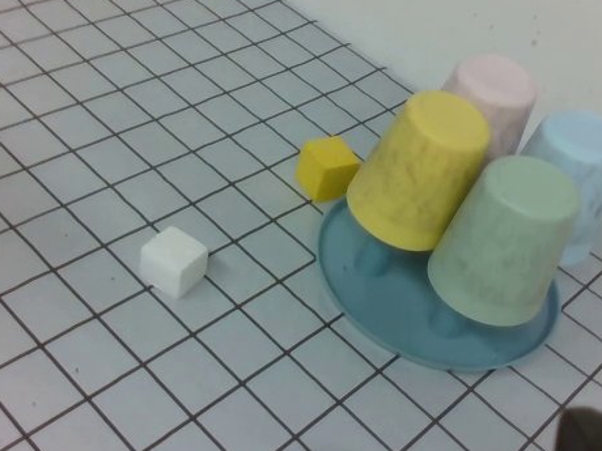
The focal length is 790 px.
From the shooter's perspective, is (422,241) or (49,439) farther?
(422,241)

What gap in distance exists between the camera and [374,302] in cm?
55.1

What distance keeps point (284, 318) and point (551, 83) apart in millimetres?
321

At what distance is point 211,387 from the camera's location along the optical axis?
479 millimetres

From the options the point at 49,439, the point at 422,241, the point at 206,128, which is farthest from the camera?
the point at 206,128

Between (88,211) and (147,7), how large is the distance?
28.8 centimetres

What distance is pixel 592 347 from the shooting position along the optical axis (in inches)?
22.36

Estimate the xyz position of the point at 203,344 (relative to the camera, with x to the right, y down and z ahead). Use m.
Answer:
(-0.062, 0.076, 0.500)

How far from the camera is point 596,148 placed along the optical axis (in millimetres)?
494

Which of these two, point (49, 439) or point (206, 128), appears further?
point (206, 128)

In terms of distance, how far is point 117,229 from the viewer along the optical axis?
1.822 ft

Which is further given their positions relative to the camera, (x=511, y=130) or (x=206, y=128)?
(x=206, y=128)

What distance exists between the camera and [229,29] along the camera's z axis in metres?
0.77

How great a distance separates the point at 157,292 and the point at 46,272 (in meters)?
0.07

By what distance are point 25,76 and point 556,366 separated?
472mm

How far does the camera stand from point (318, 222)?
0.60m

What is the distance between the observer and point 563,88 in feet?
2.20

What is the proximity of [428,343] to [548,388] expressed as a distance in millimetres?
85

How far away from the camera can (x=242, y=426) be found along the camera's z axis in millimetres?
464

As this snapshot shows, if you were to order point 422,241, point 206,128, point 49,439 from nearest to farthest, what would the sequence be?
1. point 49,439
2. point 422,241
3. point 206,128

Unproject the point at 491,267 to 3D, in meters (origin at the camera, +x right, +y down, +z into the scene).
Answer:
(0.111, 0.025, 0.464)

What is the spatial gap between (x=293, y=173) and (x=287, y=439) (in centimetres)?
24.3

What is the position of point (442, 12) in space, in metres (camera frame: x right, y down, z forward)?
(0.127, -0.191, 0.720)
